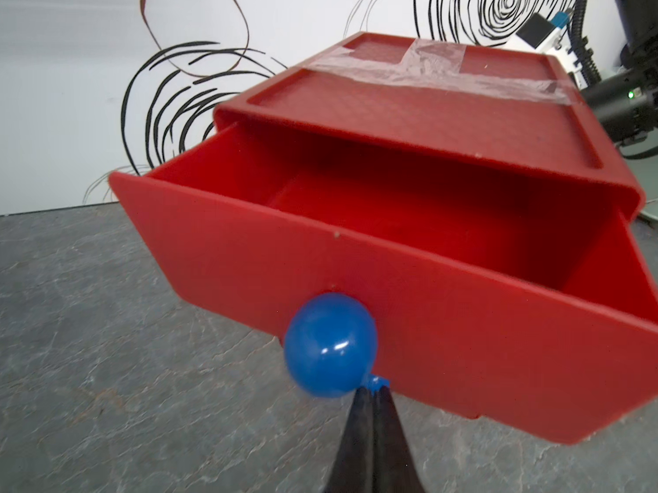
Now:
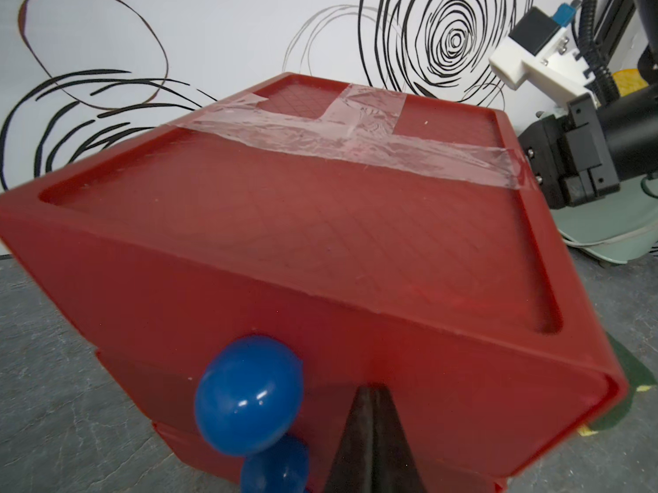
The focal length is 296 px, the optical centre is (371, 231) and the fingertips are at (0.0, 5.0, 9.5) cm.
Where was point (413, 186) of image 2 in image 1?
[483, 107]
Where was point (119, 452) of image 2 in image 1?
[231, 337]
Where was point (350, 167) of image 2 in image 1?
[434, 92]
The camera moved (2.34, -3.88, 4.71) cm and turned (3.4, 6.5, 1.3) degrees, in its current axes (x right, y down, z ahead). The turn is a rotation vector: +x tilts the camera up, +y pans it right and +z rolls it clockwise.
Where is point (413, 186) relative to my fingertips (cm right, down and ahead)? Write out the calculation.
Same point in image 1: (483, 107)
Lens distortion: small, but non-square pixels can throw off triangulation
Depth by eye ≈ 13.0 cm
Right of the camera = (x - centre x) × depth / focal length = (413 - 371) × 13.0 / 296 = 1.8 cm
Down from the camera = (y - centre y) × depth / focal length = (186 - 231) × 13.0 / 296 = -2.0 cm
Offset = (right, down, depth) - fingertips = (1.8, -2.0, 13.0) - (0.0, 5.0, 9.5) = (1.8, -7.0, 3.5) cm
Between the fingers? no
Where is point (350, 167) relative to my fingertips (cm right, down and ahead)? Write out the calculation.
Same point in image 1: (434, 92)
Lens distortion: small, but non-square pixels can throw off triangulation
Depth by eye ≈ 13.7 cm
Right of the camera ≈ -1.0 cm
Down from the camera ≈ -2.8 cm
Offset = (right, down, depth) - fingertips = (-1.0, -2.8, 13.7) - (0.0, 5.0, 9.5) = (-1.0, -7.8, 4.2) cm
Between the fingers? no
